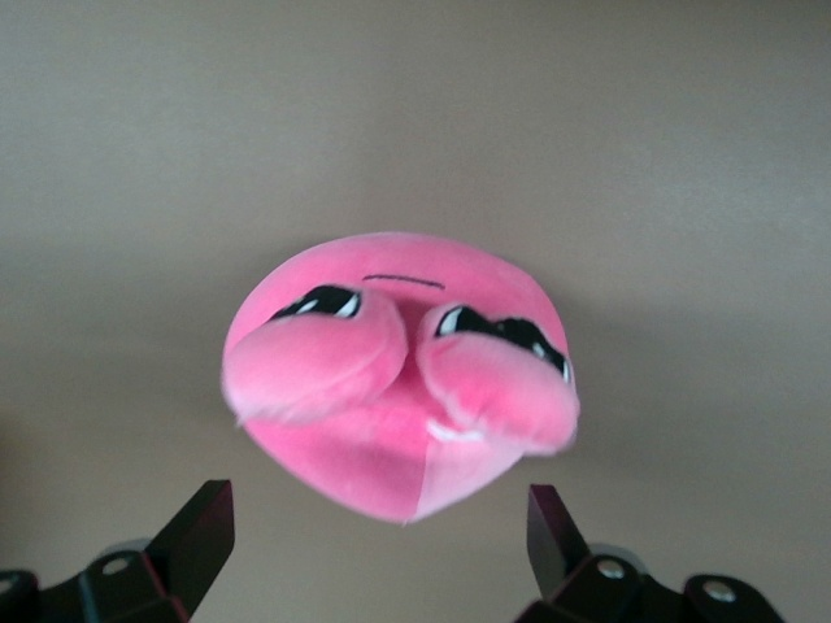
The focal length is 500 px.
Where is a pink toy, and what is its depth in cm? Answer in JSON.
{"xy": [396, 369], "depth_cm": 16.1}
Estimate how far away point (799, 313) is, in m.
0.34
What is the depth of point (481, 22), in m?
0.30
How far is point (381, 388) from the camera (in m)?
0.16
